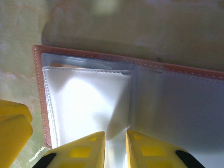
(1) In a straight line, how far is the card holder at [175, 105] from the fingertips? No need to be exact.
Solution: ~4 cm.
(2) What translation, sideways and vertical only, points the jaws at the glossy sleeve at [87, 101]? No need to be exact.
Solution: Left: 2 cm / up: 2 cm.
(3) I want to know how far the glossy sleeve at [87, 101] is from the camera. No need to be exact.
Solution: ~10 cm.
